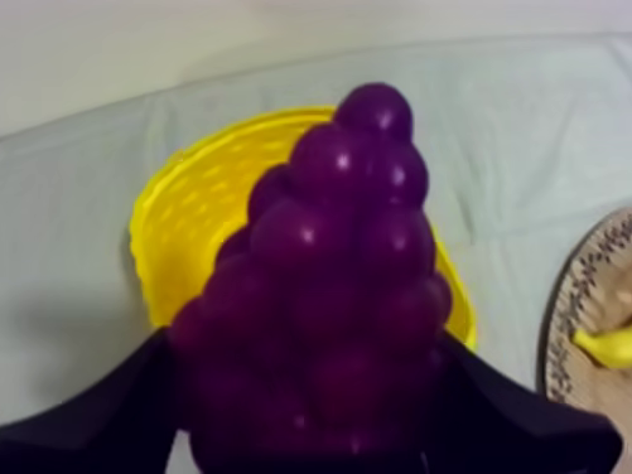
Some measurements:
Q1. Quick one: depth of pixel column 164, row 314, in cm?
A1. It's 31.0 cm away.

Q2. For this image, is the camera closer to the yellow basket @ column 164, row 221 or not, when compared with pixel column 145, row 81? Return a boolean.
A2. True

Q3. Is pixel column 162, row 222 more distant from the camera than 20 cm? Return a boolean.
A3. True

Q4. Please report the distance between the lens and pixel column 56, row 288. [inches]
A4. About 16.6 in from the camera.

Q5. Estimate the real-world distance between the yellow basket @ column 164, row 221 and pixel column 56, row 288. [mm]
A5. Best guess: 162 mm.

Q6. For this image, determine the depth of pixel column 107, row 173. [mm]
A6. Approximately 457 mm.

